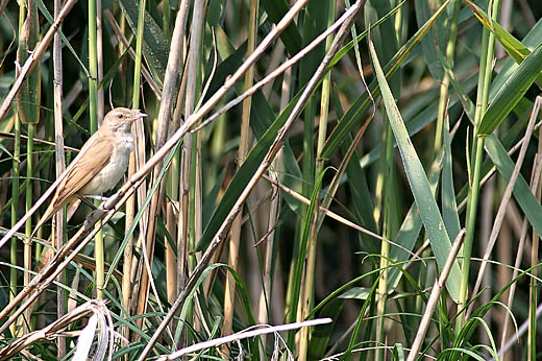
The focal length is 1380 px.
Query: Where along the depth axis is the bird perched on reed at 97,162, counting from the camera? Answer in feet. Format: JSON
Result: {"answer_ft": 4.5}
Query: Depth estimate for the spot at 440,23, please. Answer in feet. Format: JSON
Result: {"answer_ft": 4.5}
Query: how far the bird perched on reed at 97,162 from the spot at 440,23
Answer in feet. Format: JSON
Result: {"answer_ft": 1.2}
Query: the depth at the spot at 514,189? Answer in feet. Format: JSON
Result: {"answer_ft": 4.2}
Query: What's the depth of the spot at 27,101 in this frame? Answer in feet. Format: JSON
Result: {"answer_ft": 4.4}
